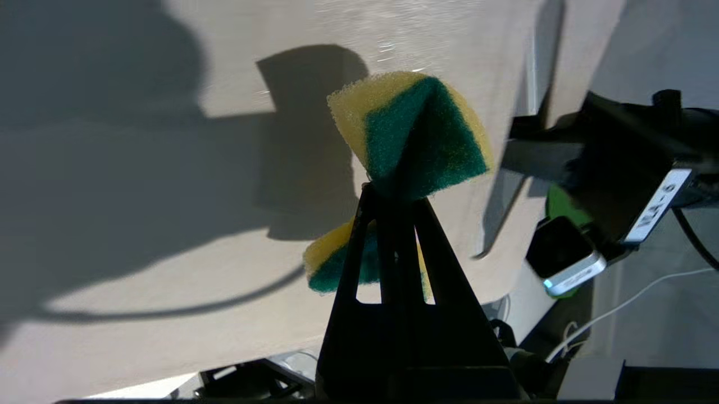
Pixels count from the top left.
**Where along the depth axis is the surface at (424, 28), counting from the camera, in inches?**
I'd estimate 6.6 inches.

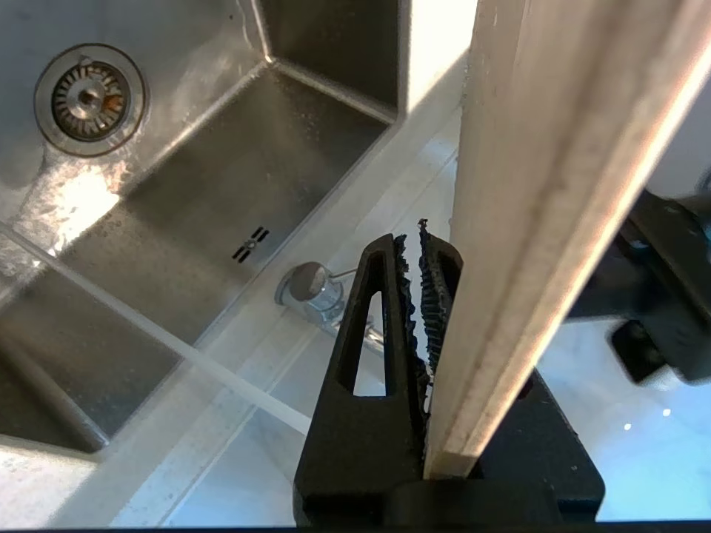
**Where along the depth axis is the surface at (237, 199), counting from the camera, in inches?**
I'd estimate 22.4 inches.

